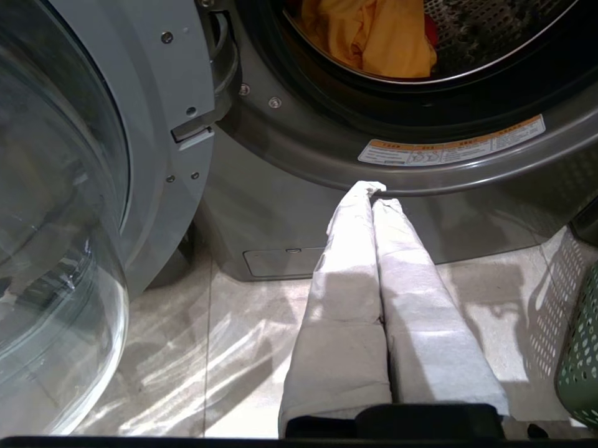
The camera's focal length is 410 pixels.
- So how far is the surface at (205,415) from the surface at (185,369)? Use a full sentence.
- The Euclidean distance from the surface at (205,415) to the surface at (185,369) measures 3 inches.
- From where this photo was taken, how far away is the surface at (430,117)? Use a full sentence.
- The estimated depth of the surface at (430,117) from the camera is 18 inches.
- Which one is closer up, the surface at (205,415) or the surface at (253,146)? Use a full sentence.
- Measured from the camera, the closer of the surface at (205,415) and the surface at (253,146) is the surface at (253,146).
- From where the camera stands, is the surface at (511,170) or the surface at (134,267) closer? Use a full sentence.
- In the depth comparison of the surface at (511,170) and the surface at (134,267), the closer one is the surface at (134,267).
- Could you estimate how far the surface at (185,369) is from the camera? Use a full sentence.
- In camera coordinates, the surface at (185,369) has a depth of 27 inches.
- Tell me the distance between the camera and the surface at (314,25). Use a full sentence.
- In camera coordinates, the surface at (314,25) has a depth of 21 inches.
